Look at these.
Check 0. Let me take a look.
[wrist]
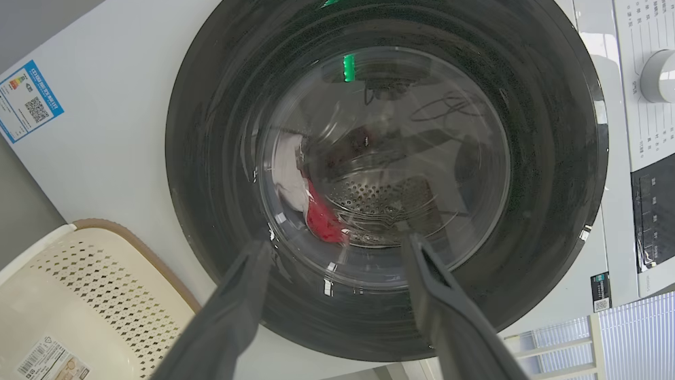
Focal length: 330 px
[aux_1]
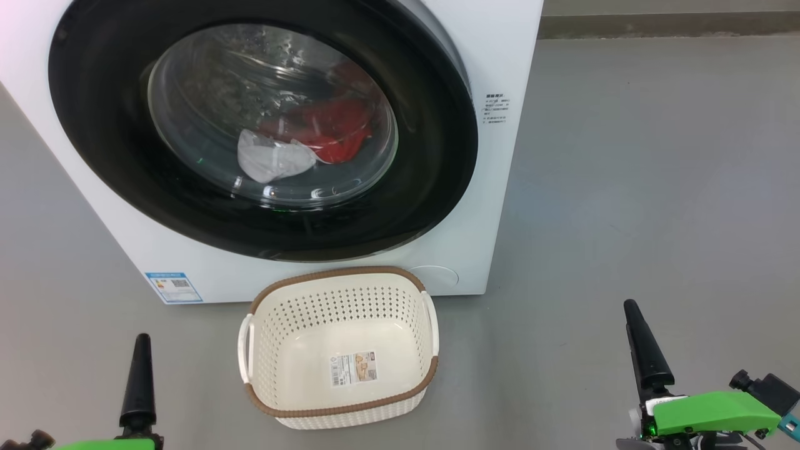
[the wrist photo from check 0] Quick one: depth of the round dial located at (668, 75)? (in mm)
309 millimeters

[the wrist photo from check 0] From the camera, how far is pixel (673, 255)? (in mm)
405 millimeters

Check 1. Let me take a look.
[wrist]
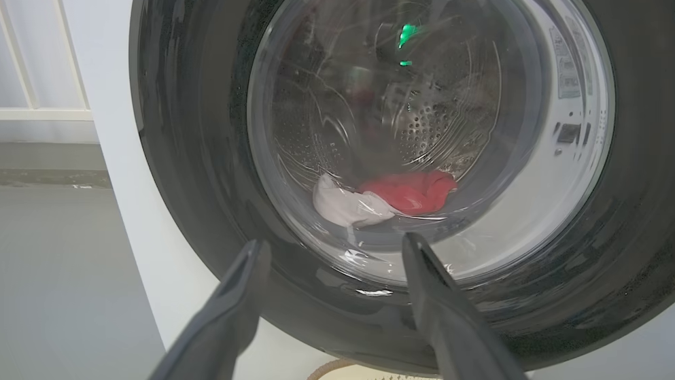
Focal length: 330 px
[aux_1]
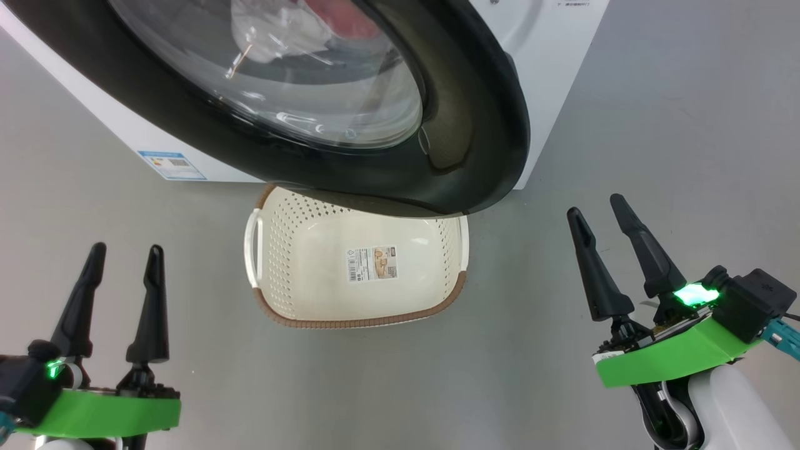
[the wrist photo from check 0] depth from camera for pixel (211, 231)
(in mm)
394 millimeters

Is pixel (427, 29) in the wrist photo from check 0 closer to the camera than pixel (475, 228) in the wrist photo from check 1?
yes

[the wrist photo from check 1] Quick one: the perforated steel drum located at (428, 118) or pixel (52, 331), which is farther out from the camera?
pixel (52, 331)

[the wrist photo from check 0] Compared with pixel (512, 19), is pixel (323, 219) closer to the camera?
no

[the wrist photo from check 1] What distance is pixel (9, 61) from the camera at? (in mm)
867 millimeters

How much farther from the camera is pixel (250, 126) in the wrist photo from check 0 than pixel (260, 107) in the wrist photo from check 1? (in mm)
50 millimeters

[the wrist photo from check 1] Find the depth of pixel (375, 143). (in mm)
390 millimeters

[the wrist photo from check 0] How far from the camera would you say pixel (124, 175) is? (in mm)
419 millimeters

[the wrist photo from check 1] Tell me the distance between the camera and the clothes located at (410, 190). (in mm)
416 millimeters

